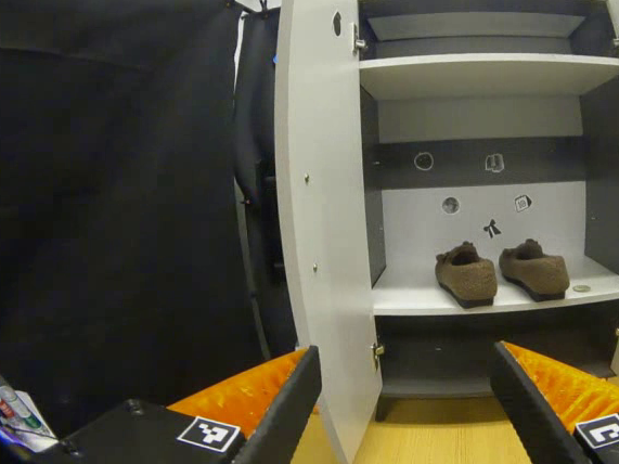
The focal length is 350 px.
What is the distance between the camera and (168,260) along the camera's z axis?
96.4 centimetres

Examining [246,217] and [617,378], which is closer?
[617,378]

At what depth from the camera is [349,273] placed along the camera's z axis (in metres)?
0.477

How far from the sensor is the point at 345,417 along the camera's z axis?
1.360 feet

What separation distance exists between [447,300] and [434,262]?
247 millimetres

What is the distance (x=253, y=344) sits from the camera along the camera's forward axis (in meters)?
1.253

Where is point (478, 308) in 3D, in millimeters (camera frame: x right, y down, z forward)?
(274, 154, 521)

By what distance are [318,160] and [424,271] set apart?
19.86 inches

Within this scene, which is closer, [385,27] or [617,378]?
[617,378]

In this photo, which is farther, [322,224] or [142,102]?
[142,102]

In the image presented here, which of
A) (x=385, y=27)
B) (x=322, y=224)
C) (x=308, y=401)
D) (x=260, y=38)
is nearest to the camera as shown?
(x=308, y=401)

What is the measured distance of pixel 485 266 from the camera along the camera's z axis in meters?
0.501

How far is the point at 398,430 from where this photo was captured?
62.1 centimetres

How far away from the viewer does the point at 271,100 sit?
44.38 inches

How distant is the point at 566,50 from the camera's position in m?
0.547

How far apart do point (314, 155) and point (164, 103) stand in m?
0.763

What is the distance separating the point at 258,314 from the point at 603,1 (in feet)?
4.806

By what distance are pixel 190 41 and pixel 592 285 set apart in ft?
4.226

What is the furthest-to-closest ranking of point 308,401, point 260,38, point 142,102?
point 260,38
point 142,102
point 308,401

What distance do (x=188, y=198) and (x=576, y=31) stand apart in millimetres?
1153

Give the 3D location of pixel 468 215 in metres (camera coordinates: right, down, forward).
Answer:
(0.375, -0.041, 0.755)

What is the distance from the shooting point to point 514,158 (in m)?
0.685

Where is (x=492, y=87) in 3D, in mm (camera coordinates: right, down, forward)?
(370, -348, 592)
